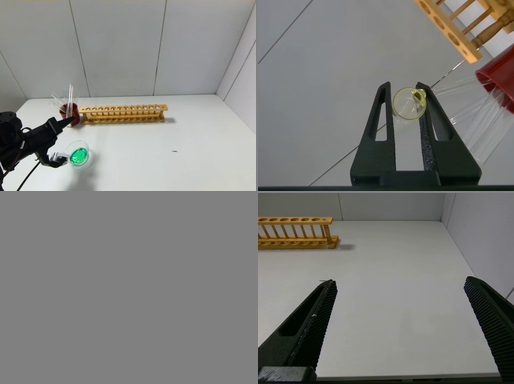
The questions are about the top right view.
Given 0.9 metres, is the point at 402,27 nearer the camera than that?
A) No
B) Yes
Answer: B) Yes
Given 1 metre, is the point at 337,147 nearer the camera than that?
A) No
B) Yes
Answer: B) Yes
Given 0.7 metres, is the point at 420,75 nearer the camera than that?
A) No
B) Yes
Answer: B) Yes
